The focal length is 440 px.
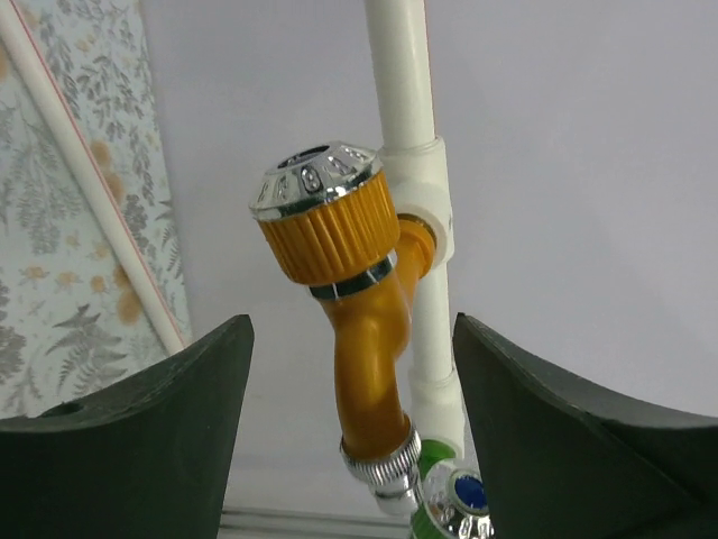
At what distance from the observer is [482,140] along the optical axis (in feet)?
1.772

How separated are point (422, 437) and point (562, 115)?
1.401 feet

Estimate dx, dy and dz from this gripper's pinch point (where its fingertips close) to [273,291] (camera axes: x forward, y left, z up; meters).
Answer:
(0.490, 0.120, -0.012)

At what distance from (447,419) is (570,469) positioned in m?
0.210

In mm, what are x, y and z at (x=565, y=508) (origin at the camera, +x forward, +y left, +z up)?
(73, -35, -40)

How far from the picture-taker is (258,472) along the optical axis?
71.5cm

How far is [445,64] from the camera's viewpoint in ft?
1.746

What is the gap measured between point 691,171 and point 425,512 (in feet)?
1.698

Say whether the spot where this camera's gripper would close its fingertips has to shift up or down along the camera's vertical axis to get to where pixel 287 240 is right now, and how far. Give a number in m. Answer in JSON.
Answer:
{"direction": "up", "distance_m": 0.026}

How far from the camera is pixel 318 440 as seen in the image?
2.232ft

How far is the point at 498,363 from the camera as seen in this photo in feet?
0.331

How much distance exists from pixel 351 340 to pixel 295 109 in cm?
51.5

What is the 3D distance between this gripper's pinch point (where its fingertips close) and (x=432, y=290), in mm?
107

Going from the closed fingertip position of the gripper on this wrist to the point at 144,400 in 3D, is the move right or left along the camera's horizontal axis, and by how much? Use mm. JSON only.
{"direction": "left", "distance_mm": 36}

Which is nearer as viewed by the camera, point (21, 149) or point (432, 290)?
point (432, 290)

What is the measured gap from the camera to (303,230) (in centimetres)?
11.2

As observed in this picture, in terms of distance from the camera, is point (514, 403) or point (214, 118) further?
point (214, 118)

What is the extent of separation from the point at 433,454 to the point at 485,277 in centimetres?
35.1

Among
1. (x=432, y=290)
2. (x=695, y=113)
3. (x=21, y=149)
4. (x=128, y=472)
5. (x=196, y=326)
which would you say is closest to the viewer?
(x=128, y=472)

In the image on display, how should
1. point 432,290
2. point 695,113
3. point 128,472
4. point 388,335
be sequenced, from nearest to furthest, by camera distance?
point 128,472 → point 388,335 → point 432,290 → point 695,113

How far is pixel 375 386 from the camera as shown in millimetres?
131

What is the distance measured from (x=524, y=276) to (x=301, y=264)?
500 millimetres

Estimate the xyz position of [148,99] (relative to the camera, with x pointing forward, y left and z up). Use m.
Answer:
(0.598, 0.286, 0.235)

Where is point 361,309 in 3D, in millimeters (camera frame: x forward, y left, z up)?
(128, -1, -11)

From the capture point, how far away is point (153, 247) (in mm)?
592

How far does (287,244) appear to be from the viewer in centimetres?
11.7

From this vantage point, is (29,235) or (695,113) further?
(695,113)
